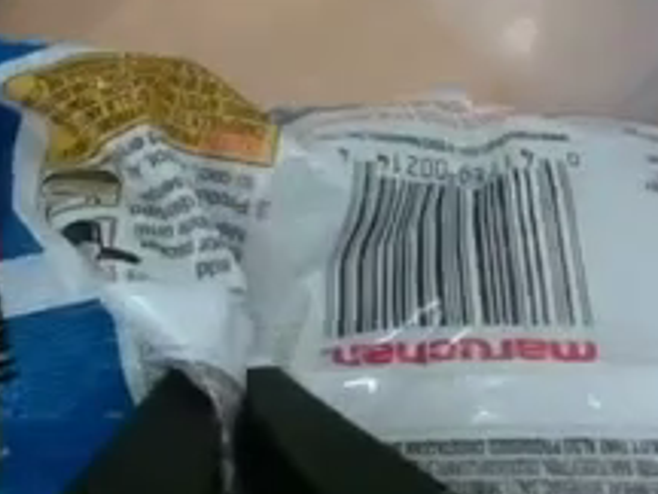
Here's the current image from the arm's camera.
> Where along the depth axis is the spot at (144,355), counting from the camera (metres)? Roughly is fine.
0.10
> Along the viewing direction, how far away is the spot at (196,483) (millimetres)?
76
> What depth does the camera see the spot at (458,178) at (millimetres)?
124
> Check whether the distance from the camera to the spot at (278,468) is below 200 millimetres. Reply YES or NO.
YES
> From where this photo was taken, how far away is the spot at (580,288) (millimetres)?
120
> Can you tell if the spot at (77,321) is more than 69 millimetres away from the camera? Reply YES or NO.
YES
